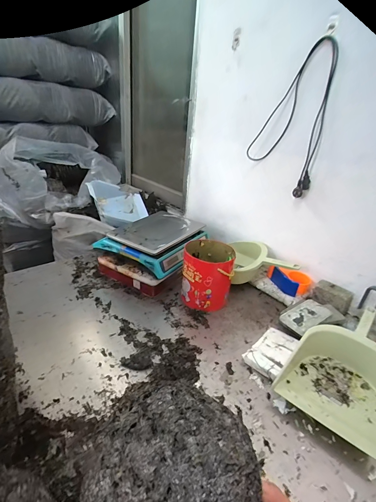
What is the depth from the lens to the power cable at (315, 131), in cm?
85.9
